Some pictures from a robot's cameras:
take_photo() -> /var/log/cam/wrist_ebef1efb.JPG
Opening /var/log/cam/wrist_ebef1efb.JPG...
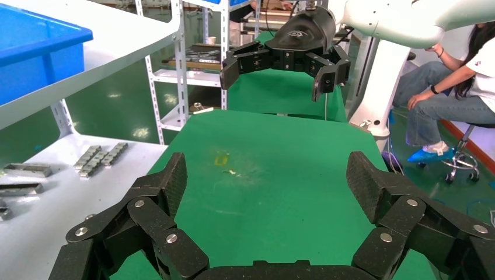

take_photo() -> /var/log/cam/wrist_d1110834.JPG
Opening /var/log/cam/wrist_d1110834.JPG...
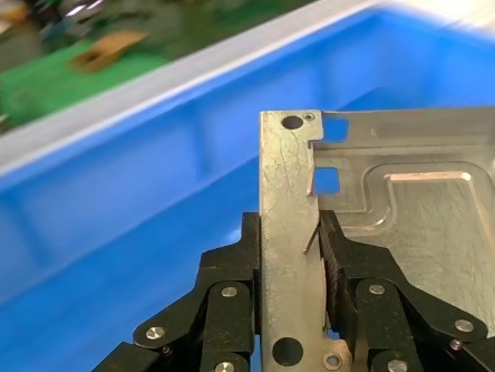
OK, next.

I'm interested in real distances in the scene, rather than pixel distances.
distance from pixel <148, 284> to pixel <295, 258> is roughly 0.18m
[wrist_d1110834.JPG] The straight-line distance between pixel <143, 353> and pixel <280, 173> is 0.09m.
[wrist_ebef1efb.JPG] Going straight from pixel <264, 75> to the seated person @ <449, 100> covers 1.23m.
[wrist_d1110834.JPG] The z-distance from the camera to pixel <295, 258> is 0.15m.
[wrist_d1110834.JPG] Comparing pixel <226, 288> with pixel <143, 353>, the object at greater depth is pixel <226, 288>.
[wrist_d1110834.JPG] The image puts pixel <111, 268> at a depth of 0.32m.
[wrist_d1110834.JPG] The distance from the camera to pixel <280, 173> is 0.18m.
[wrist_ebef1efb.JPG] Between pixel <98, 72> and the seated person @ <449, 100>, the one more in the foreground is pixel <98, 72>.
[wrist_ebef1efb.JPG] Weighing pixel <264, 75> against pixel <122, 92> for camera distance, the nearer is pixel <264, 75>.
